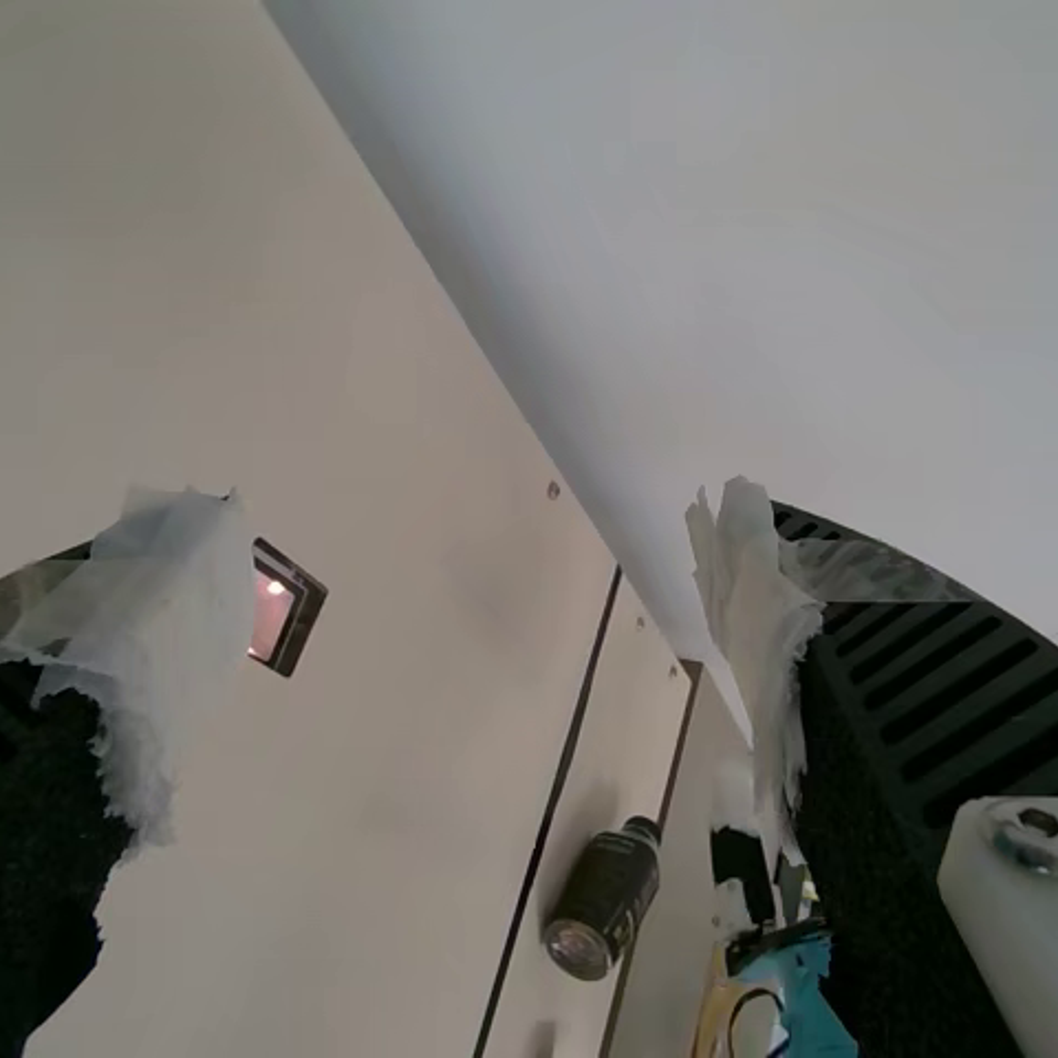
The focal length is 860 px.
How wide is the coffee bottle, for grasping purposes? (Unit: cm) 7.7 centimetres
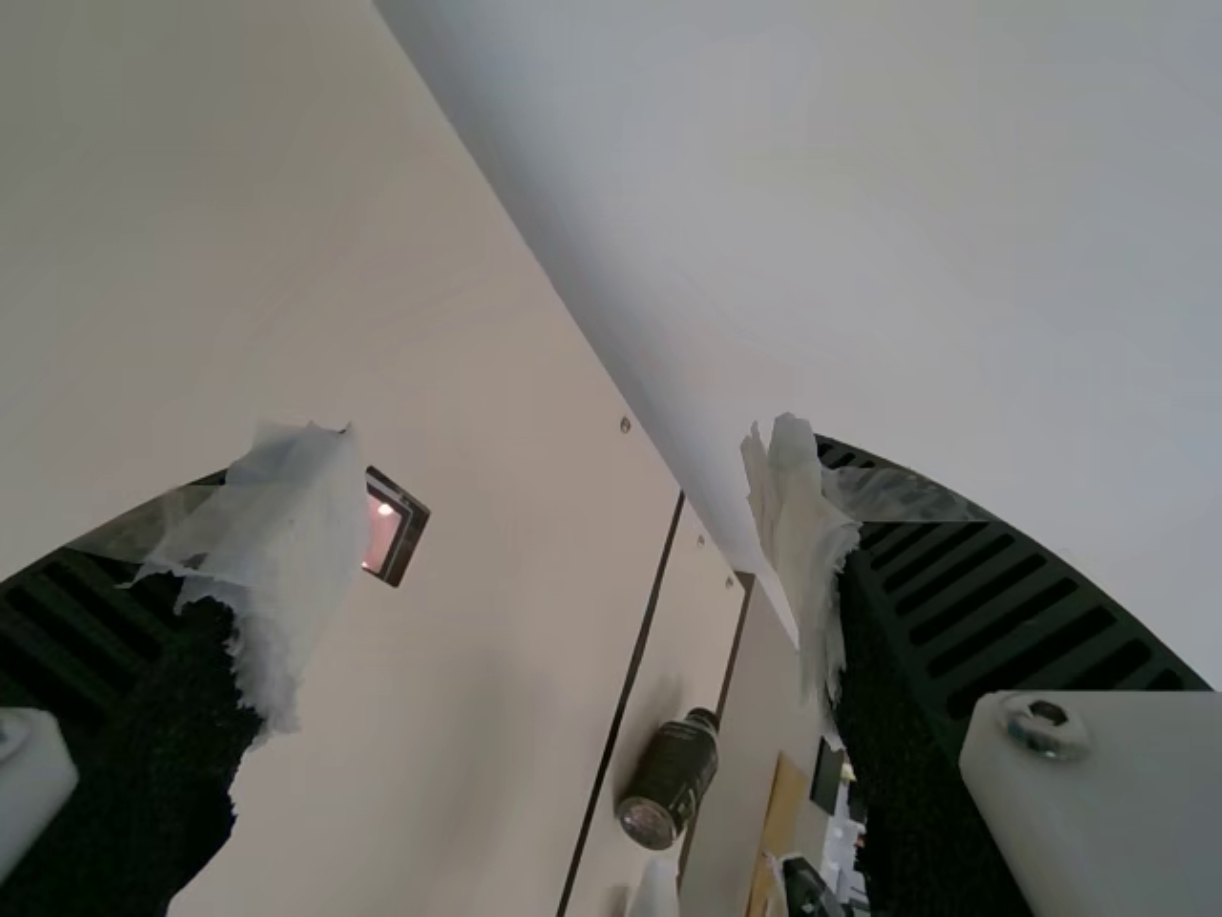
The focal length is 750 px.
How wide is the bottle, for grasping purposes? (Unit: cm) 7.9 centimetres
